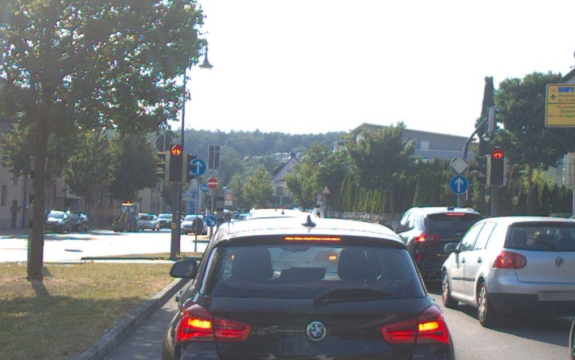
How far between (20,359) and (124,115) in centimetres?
897

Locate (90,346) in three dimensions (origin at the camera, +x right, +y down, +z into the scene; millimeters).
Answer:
(-2018, 1615, 9285)

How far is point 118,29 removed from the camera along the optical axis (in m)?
15.2

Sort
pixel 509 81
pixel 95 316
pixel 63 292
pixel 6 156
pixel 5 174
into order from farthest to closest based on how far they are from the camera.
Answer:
pixel 5 174, pixel 6 156, pixel 509 81, pixel 63 292, pixel 95 316

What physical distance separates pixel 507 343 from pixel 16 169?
5445cm

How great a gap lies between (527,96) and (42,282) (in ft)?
141

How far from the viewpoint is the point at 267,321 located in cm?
492

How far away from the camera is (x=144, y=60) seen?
54.3 ft

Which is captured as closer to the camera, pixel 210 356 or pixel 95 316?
pixel 210 356

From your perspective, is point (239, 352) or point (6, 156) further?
point (6, 156)

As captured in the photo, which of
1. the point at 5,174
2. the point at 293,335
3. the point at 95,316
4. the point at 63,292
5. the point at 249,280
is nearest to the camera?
the point at 293,335

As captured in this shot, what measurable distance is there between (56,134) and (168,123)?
7.23 ft

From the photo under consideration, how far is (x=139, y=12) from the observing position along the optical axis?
15486 mm

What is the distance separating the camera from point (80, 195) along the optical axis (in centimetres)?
7649

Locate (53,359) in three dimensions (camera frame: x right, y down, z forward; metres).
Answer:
(-2.15, 1.57, 8.34)

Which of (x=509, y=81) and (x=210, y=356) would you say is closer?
(x=210, y=356)

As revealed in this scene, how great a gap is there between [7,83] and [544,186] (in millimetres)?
45735

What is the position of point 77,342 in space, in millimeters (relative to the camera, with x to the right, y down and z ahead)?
(-2175, 1601, 9382)

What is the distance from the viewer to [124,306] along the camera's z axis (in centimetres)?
1297

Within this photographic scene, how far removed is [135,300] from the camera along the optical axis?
13904 millimetres

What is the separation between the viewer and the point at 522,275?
12.1 m

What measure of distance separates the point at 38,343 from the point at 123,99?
7244 mm

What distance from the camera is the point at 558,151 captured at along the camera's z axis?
175ft
